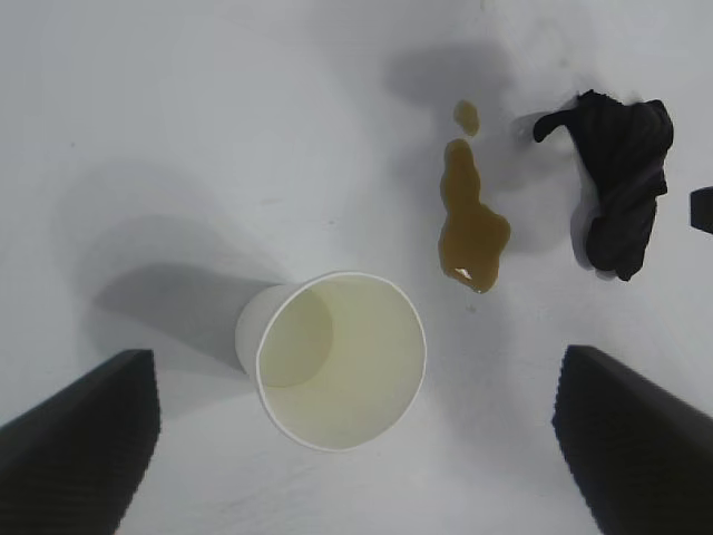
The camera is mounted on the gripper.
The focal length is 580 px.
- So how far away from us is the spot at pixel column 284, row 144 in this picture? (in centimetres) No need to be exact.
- Around 28 centimetres
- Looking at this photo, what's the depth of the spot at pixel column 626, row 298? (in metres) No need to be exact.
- Around 0.39 metres
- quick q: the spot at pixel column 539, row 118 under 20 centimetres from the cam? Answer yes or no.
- No
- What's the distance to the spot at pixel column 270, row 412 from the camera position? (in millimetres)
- Around 199 millimetres
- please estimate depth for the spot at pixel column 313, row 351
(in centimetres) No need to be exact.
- Around 29 centimetres
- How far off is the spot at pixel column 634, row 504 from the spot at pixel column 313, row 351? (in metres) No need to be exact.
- Around 0.20 metres
